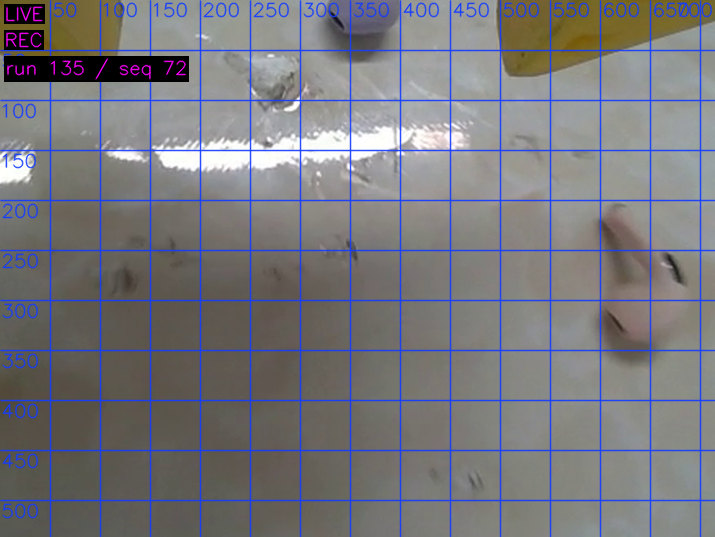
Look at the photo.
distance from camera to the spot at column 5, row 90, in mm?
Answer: 125 mm
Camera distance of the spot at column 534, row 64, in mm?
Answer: 87 mm
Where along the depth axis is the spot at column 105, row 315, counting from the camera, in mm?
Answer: 121 mm
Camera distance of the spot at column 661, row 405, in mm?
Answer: 152 mm
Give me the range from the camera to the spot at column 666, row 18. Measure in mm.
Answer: 77 mm
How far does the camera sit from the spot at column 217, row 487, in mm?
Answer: 119 mm
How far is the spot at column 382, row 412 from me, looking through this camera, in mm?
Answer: 132 mm
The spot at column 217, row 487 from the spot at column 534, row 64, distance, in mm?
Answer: 90 mm
